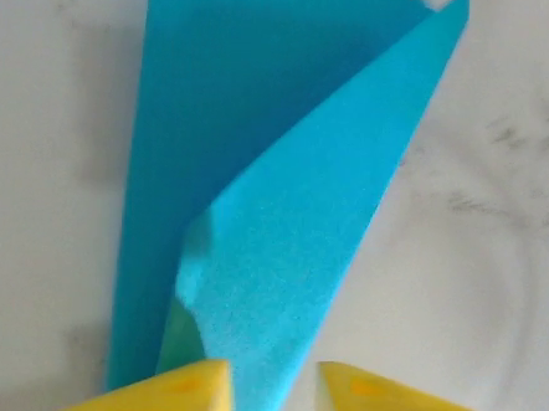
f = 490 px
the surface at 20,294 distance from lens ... 8.7 centimeters
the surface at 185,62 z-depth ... 10.2 centimeters
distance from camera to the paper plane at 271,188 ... 11.3 centimeters
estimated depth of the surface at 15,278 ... 8.7 centimeters
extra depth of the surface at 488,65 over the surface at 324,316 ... 3.5 centimeters
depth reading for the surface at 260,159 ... 11.1 centimeters
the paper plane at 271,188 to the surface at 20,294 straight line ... 5.6 centimeters
